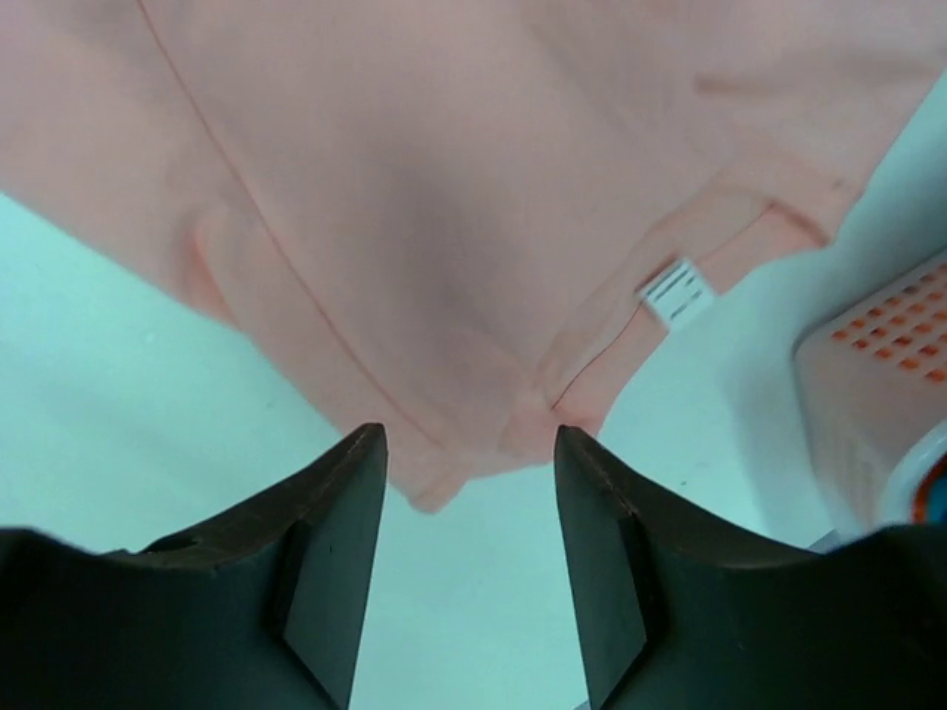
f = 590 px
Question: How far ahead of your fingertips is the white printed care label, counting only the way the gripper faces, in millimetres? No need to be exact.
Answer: 118

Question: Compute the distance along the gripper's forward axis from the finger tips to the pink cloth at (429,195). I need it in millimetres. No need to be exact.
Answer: 101

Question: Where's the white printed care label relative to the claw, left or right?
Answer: right

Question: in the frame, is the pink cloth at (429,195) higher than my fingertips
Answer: yes

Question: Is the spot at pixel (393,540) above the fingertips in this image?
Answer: no

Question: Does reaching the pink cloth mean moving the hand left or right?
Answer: left

